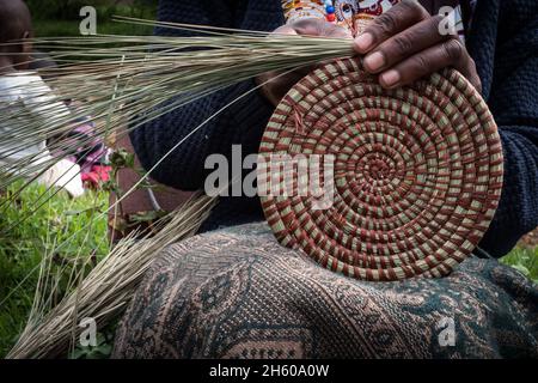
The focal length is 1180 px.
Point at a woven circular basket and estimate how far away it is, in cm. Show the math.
Location: (380, 171)
Edge pixels: (258, 162), (500, 181)
Size in the image = √((500 − 258)² + (181 − 162)²) = 243 px
Physical size ≈ 18.5 cm
Depth = focal length × physical size ÷ size in the image = 1180 × 18.5 ÷ 243 = 89.8 cm
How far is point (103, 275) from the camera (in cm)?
109.7
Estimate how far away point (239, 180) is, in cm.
107.9
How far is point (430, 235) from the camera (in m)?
0.908
